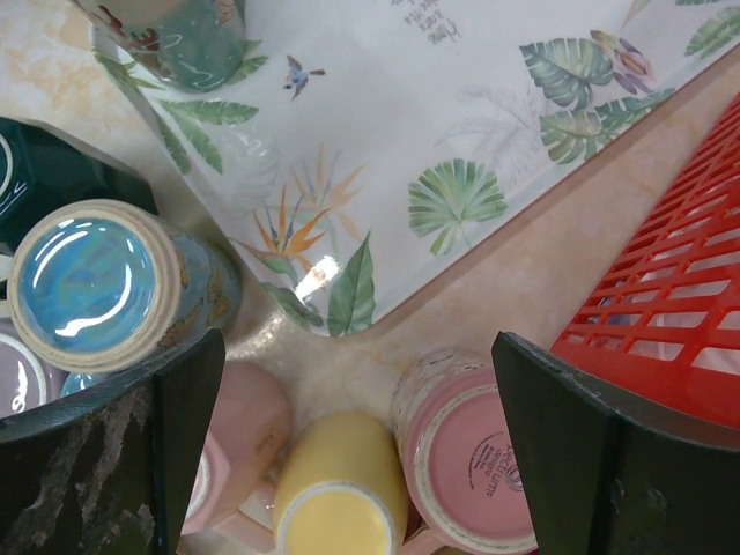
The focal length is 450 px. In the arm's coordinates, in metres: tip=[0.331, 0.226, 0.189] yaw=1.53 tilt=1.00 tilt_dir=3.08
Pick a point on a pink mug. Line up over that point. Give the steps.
Pink mug: at (250, 421)
Spot straight below the gripper: (356, 339)
Offset right in the image ≈ -0.056 m
Offset up in the image ≈ -0.042 m
Image right, in the arm's axes = (cos(yaw), sin(yaw)) = (cos(1.53), sin(1.53)) = (0.041, 0.999)
Image up, in the arm's axes = (-sin(yaw), cos(yaw)) = (-0.999, 0.041)
Move = offset right × image right + offset up × image up = -0.056 × (0.041, 0.999) + (-0.042) × (-0.999, 0.041) = (0.040, -0.058) m
Target = tip + move = (0.331, 0.226) + (0.040, -0.058) = (0.371, 0.168) m
Distance to move = √(0.040² + (-0.058)²) = 0.070 m
Lined up before moving (within 0.02 m)? 0.070 ≥ 0.02, so no
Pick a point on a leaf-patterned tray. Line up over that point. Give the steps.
Leaf-patterned tray: at (428, 116)
Spot straight below the gripper: (356, 339)
Offset right in the image ≈ 0.051 m
Offset up in the image ≈ 0.161 m
Image right, in the arm's axes = (cos(yaw), sin(yaw)) = (cos(1.53), sin(1.53)) = (0.041, 0.999)
Image up, in the arm's axes = (-sin(yaw), cos(yaw)) = (-0.999, 0.041)
Move = offset right × image right + offset up × image up = 0.051 × (0.041, 0.999) + 0.161 × (-0.999, 0.041) = (-0.159, 0.058) m
Target = tip + move = (0.331, 0.226) + (-0.159, 0.058) = (0.172, 0.284) m
Distance to move = √((-0.159)² + 0.058²) = 0.169 m
Lined up before moving (within 0.02 m)? 0.169 ≥ 0.02, so no
